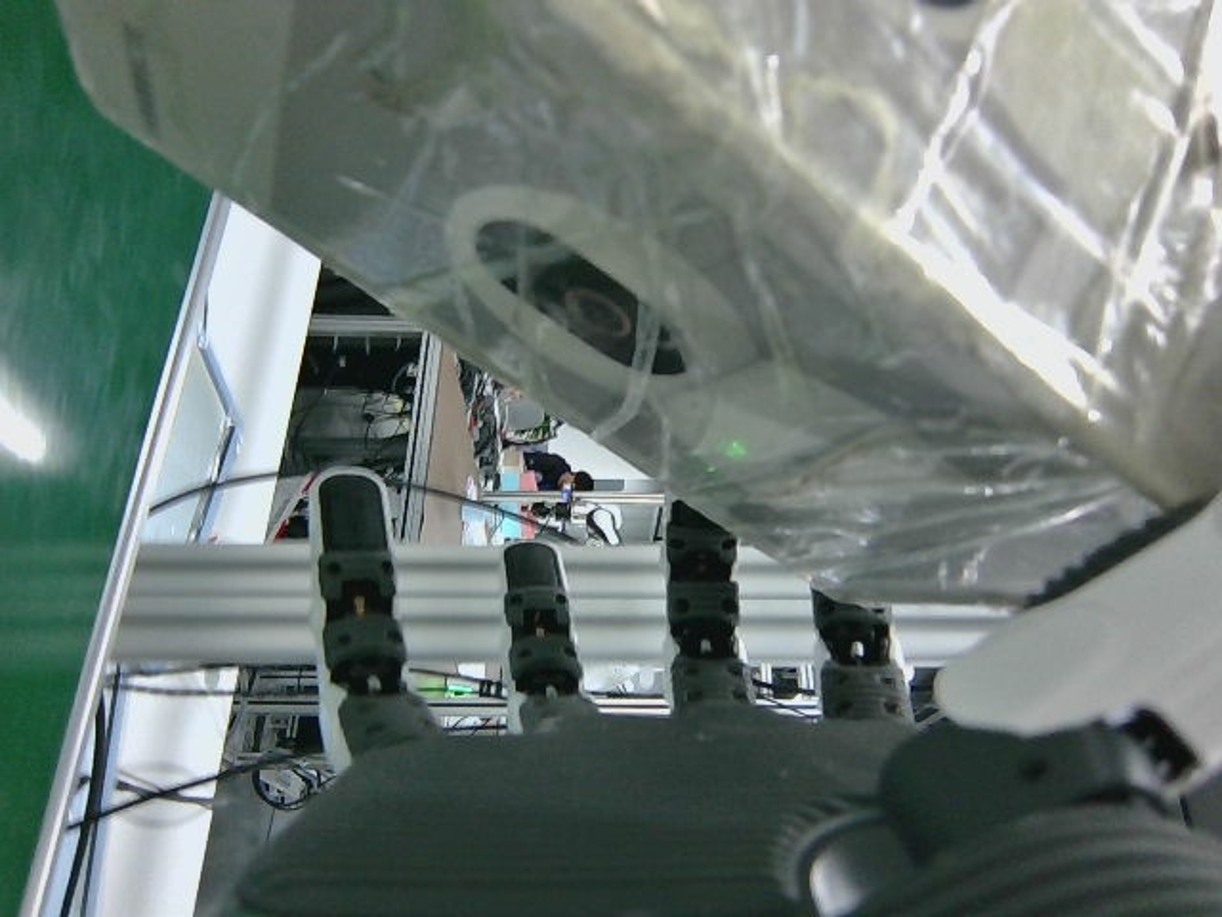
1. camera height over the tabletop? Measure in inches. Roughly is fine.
It's 6 inches up.
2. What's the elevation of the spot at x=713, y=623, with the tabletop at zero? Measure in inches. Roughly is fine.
Its height is 8 inches.
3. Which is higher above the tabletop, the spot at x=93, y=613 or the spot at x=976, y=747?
It's the spot at x=976, y=747.
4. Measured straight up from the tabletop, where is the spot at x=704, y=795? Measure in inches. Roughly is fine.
It's 7 inches up.
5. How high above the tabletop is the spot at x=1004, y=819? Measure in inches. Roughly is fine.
It's 8 inches up.
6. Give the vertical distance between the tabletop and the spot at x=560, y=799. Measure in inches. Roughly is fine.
It's 6 inches up.
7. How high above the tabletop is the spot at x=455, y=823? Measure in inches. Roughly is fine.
It's 6 inches up.
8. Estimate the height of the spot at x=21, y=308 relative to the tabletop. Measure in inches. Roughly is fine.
It's 0 inches up.
